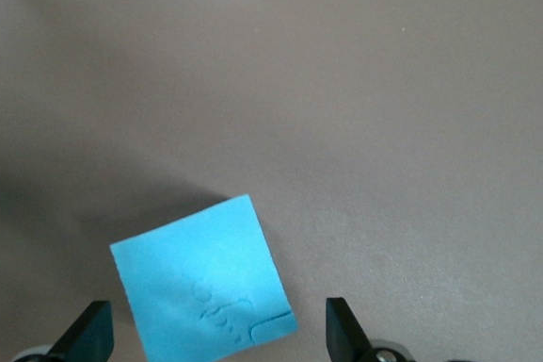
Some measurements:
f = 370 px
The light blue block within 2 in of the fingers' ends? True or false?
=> True
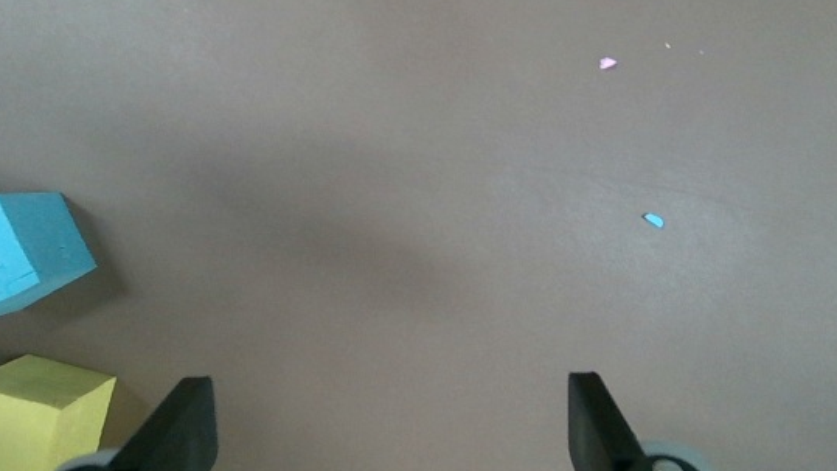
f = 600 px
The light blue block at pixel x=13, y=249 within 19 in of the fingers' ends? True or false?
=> True
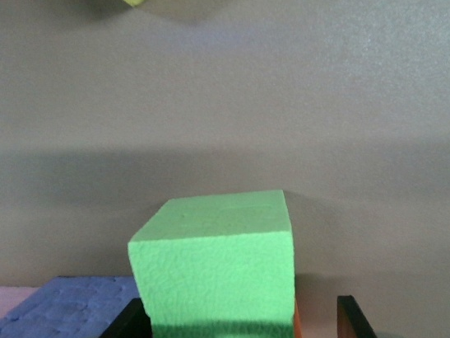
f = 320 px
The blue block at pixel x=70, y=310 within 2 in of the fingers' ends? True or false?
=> False
